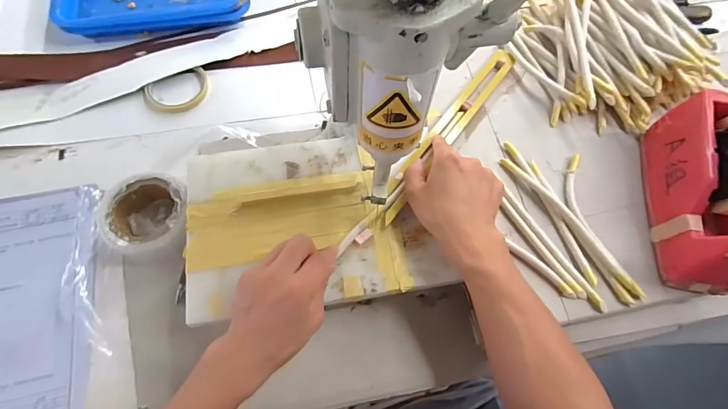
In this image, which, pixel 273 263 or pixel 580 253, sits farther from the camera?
pixel 580 253

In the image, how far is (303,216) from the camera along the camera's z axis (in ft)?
1.51

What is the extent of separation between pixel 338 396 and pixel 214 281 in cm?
18.2

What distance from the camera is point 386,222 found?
454 mm

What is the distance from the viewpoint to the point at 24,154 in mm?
540

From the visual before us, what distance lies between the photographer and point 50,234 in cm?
49.7

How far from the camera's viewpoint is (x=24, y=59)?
0.56 m

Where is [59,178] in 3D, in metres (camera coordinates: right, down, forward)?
(-0.400, -0.034, 0.537)

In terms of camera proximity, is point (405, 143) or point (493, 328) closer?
point (405, 143)

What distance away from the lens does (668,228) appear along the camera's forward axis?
1.442ft

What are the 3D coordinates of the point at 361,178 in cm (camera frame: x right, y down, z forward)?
(-0.3, -3.1, 48.4)

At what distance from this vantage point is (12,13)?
0.63 metres

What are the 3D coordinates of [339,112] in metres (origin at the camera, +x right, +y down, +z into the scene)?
(-0.019, -0.070, 0.312)

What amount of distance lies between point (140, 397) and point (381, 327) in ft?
0.87

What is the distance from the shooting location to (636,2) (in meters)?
0.53

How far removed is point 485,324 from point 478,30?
264 millimetres

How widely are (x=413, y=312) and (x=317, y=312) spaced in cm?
14.0

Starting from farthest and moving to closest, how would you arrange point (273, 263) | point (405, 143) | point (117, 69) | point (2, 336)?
point (117, 69) > point (2, 336) > point (273, 263) > point (405, 143)

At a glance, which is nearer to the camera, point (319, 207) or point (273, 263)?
point (273, 263)

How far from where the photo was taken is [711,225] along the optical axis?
45.0 centimetres

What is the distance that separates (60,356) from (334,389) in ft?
0.98

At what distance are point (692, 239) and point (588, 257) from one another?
0.10 metres

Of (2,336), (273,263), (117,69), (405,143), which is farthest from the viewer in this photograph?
(117,69)
